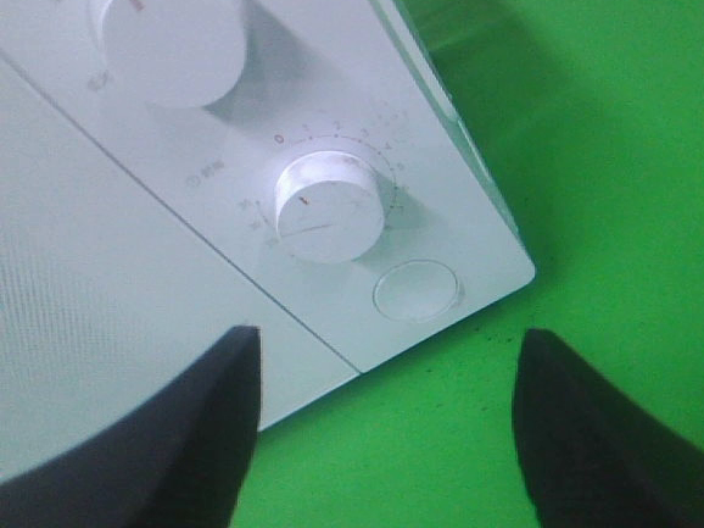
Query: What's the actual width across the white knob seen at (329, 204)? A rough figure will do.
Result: 3 cm
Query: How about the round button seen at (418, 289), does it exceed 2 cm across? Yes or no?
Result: yes
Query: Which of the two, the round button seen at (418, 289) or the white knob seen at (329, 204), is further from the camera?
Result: the round button
